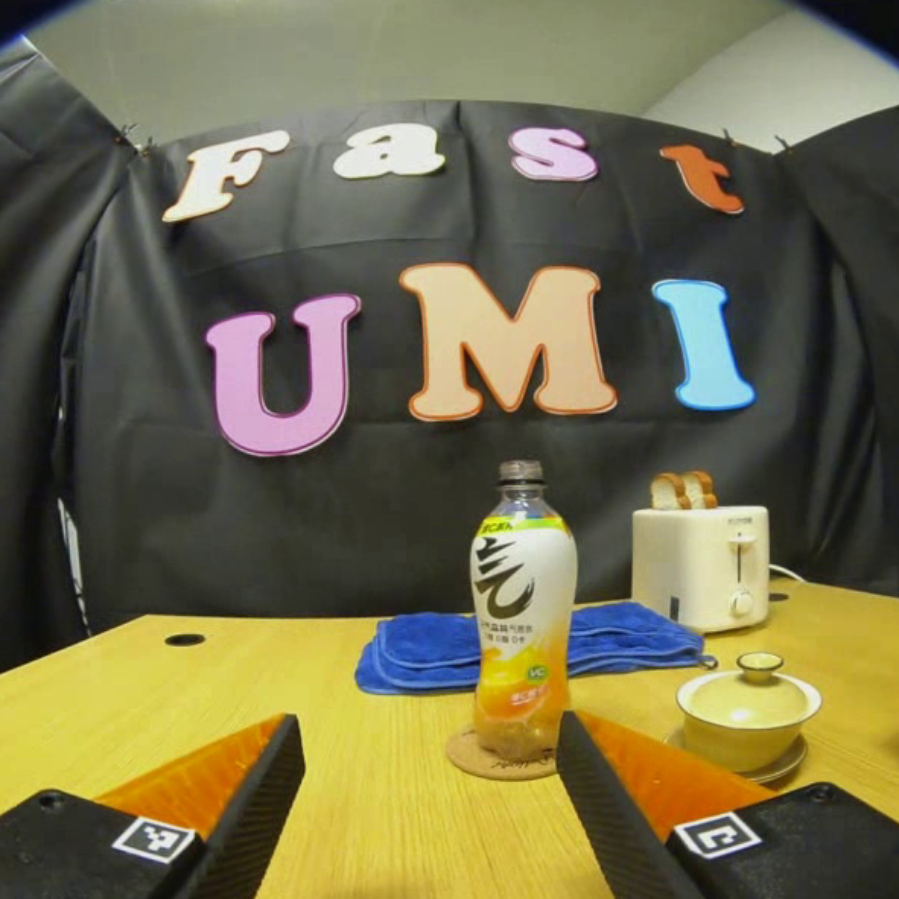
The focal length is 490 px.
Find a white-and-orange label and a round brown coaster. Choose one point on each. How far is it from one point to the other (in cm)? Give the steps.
White-and-orange label: at (520, 624), depth ≈ 24.9 cm
Round brown coaster: at (478, 758), depth ≈ 26.7 cm
Offset in the image plane ≈ 10.8 cm
Depth offset = 26.7 − 24.9 = 1.8 cm
Straight-line distance = √(offset in the image plane² + depth offset²) = √(10.8² + 1.8²) = 10.9 cm
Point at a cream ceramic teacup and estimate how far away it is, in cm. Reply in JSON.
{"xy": [749, 711], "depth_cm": 19.5}
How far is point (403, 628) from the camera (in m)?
0.474
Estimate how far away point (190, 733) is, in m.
0.296
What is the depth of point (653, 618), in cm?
48.4
